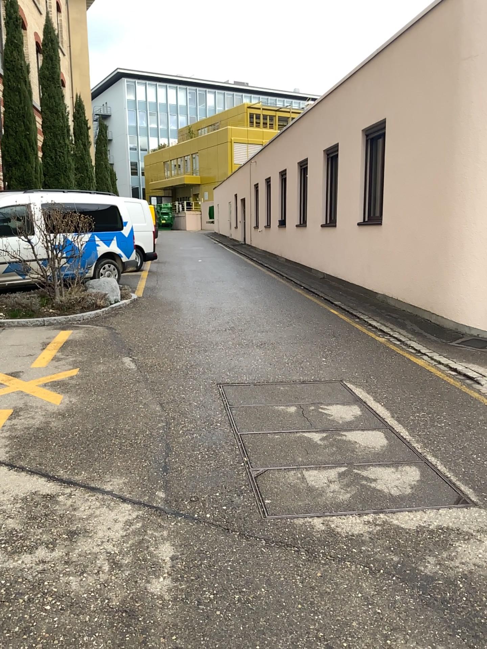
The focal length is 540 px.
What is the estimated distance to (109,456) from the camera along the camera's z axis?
3455 mm

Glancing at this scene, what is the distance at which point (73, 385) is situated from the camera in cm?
477

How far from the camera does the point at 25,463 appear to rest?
3312 mm

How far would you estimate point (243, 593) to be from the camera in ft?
7.29

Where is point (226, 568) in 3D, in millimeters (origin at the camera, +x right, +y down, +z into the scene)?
(-74, 1106, 2385)

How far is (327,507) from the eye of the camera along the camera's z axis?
2.93 meters

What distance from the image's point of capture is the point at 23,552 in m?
2.44

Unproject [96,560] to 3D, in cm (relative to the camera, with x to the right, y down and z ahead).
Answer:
(-65, 108, 241)

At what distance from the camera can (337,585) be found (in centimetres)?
230

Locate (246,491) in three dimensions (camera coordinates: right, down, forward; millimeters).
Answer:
(20, 992, 3070)

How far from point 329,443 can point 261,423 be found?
1.91 ft

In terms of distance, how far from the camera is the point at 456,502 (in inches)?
118

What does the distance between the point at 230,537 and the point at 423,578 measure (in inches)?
35.0

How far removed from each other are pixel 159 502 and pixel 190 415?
1287mm

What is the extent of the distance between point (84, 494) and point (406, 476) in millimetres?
1895

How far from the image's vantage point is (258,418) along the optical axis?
13.8 feet

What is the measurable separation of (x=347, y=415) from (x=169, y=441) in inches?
56.3
